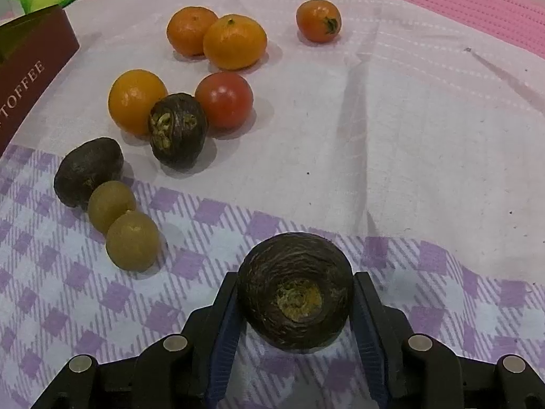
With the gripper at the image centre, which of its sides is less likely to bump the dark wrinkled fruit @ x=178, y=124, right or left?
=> right
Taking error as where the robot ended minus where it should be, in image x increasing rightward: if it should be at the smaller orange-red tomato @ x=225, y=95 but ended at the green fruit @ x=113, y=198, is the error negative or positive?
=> negative
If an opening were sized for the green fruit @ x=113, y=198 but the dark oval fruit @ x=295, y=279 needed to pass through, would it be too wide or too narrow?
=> too narrow
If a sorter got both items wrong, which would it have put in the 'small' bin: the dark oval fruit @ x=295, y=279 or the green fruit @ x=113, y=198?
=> the dark oval fruit
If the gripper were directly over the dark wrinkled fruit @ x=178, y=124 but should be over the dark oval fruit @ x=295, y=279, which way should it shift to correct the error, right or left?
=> right
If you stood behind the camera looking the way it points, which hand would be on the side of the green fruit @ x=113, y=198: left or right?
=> left
